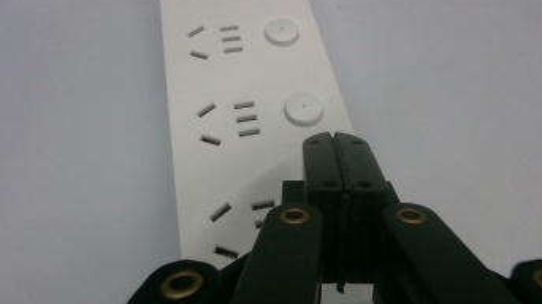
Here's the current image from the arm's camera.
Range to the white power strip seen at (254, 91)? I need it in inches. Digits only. 5.4
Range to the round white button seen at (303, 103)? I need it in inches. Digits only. 5.2
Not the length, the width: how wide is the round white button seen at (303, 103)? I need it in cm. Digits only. 1.4
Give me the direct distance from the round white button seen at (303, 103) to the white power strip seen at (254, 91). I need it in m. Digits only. 0.021
